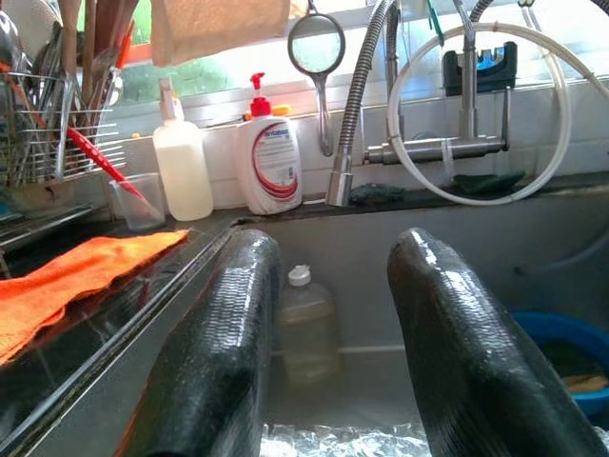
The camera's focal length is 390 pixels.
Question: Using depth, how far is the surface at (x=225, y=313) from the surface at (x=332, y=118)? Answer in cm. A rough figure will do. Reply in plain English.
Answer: A straight line from the surface at (x=225, y=313) to the surface at (x=332, y=118) would be 52 cm long.

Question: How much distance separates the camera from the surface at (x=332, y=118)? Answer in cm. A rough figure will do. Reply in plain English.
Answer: The camera is separated from the surface at (x=332, y=118) by 55 cm.

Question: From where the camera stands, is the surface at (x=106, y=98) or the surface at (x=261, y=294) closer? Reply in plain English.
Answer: Comparing how far the surface at (x=106, y=98) and the surface at (x=261, y=294) are from the camera, the nearer is the surface at (x=261, y=294).

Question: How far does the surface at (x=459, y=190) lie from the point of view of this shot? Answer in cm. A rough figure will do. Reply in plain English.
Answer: The distance from the camera to the surface at (x=459, y=190) is 50 cm.

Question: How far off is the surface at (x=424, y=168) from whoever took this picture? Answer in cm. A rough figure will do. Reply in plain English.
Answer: Seen from the camera, the surface at (x=424, y=168) lies at a depth of 51 cm.

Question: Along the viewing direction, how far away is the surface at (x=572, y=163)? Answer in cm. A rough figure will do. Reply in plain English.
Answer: From where the picture was taken, the surface at (x=572, y=163) is about 52 cm away.

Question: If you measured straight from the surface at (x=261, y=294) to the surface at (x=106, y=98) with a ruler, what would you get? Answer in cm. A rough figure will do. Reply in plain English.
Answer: Measured in 3D, the distance from the surface at (x=261, y=294) to the surface at (x=106, y=98) is 58 cm.

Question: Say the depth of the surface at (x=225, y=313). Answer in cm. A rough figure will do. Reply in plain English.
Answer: The z-distance from the camera to the surface at (x=225, y=313) is 6 cm.

